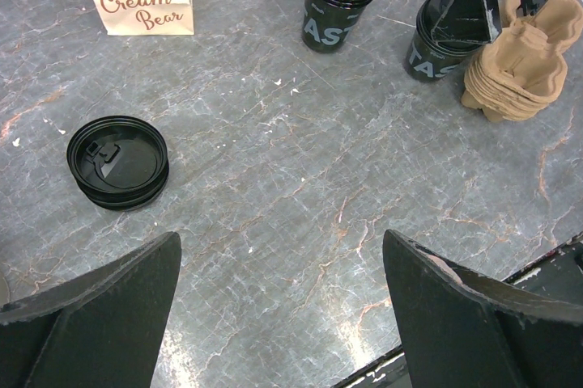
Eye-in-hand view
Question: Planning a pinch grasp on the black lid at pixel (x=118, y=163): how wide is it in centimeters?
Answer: 9.2 cm.

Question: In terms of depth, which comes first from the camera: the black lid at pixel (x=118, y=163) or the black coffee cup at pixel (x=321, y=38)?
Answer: The black lid.

